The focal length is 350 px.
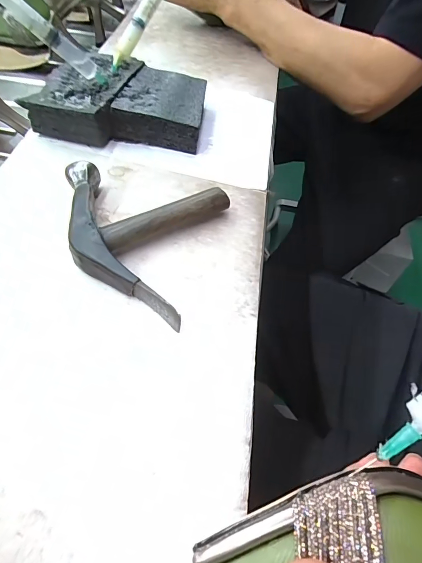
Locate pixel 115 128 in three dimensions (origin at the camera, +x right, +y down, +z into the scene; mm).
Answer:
(-95, -153, 347)

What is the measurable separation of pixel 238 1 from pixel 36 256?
0.444m

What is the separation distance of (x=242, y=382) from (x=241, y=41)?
51.1 centimetres

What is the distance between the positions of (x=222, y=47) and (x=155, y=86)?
0.221 m

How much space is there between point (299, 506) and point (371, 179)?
0.657 m

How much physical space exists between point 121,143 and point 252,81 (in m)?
0.213

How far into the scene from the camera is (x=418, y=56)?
1.367ft

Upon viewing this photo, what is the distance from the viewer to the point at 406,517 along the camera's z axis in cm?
13.7

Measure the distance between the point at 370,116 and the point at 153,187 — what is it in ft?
1.140

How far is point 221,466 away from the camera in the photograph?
200mm

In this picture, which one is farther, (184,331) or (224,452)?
(184,331)

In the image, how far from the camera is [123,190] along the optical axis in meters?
0.318

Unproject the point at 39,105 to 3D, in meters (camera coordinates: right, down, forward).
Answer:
(-0.163, -0.167, 0.331)

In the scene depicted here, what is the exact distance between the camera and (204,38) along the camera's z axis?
1.739 ft

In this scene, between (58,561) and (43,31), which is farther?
(43,31)

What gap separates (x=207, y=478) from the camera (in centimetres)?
19.6

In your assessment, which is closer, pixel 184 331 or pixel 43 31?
pixel 184 331

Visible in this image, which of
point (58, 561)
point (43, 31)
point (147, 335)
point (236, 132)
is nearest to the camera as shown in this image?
point (58, 561)

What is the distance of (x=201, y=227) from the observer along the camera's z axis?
0.964 feet

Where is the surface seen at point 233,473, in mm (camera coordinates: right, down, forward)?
(13, 109, 198)

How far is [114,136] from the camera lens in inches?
13.94

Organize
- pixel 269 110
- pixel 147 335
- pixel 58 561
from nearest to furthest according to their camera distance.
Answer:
pixel 58 561 → pixel 147 335 → pixel 269 110

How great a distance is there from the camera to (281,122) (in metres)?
0.828
